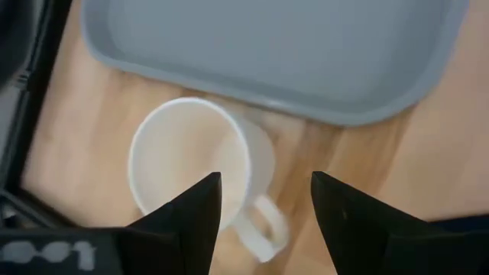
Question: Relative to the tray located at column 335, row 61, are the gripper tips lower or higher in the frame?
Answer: In the frame, the gripper tips appear lower than the tray located at column 335, row 61.

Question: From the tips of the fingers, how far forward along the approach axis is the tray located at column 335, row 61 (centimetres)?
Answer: Estimated 12.0 cm.

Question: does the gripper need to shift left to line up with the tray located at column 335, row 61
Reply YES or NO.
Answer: NO

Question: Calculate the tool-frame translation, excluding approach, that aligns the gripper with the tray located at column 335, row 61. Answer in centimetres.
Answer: It's 6.4 cm right and 4.7 cm up.

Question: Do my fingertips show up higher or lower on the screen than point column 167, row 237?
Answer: In the 2D image, the fingertips appear higher than point column 167, row 237.

